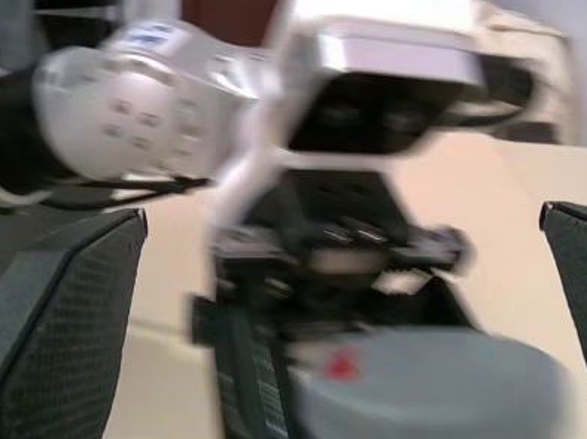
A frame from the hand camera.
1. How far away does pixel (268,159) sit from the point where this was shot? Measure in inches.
about 6.7 inches
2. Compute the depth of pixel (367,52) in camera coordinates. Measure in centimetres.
about 13.1 centimetres
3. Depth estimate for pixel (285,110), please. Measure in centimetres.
about 15.3 centimetres
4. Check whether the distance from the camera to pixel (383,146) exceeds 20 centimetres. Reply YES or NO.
NO
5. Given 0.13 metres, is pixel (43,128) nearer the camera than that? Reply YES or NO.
NO
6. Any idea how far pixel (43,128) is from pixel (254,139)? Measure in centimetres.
about 11.1 centimetres
